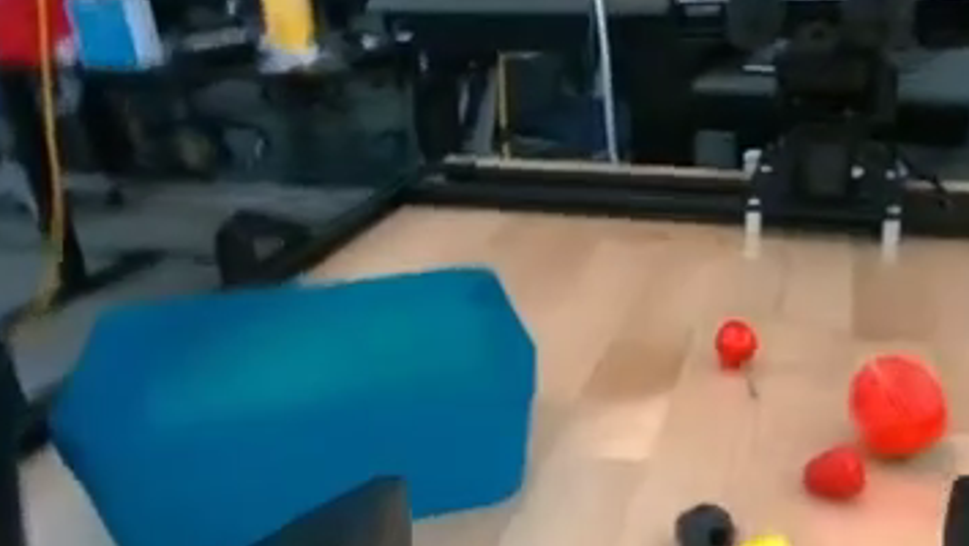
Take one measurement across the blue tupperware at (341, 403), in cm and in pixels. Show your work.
Real size ≈ 17.7 cm
Edges: (59, 447), (534, 374)
Apparent size = √((534 - 59)² + (447 - 374)²) = 481 px
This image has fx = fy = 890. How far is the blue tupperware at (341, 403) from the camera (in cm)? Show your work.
Distance = focal length · real size / apparent size = 890 · 17.7 / 481 = 32.8 cm
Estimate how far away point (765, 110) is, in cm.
99.7
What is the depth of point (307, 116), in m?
3.588
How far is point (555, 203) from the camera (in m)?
0.757
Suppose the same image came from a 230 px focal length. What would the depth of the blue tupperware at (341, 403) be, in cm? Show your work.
Distance = focal length · real size / apparent size = 230 · 17.7 / 481 = 8.5 cm
